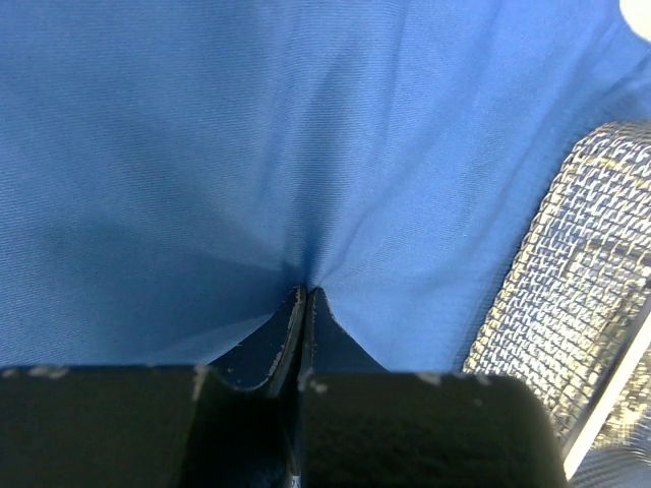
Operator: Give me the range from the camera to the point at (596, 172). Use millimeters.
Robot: 169
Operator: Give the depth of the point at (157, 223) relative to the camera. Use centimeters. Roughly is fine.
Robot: 12
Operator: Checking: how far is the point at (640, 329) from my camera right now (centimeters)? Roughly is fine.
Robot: 14
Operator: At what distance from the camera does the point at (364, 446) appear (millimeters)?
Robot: 29
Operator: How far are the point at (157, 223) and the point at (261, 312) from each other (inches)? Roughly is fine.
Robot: 2
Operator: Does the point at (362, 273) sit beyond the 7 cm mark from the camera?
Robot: Yep.
